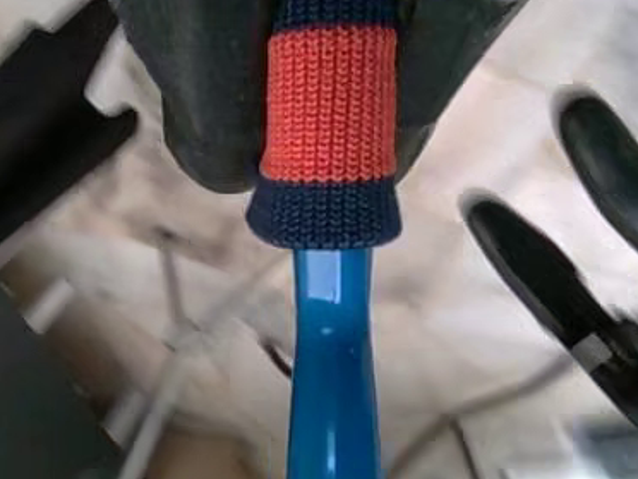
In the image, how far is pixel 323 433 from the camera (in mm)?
80

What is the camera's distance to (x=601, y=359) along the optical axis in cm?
27.5

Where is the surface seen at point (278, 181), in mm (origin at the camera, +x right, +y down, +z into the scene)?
(-4, -6, 66)

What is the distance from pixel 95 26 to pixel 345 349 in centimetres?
70.6

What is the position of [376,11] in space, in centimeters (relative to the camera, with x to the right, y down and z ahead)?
(0.5, -2.0, 6.0)

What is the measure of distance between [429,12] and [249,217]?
2.6cm

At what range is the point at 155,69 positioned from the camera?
7.2 centimetres

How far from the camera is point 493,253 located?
0.320 meters

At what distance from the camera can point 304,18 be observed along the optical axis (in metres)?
0.060

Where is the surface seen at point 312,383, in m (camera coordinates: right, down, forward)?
(-0.001, 0.017, 0.082)

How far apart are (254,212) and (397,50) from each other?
2.1 cm

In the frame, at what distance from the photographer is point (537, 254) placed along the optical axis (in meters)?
0.312

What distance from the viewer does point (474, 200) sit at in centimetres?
32.9

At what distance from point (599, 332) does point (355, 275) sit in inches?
9.18

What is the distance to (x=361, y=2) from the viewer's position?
2.35 inches

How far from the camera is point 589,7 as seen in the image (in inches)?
35.18
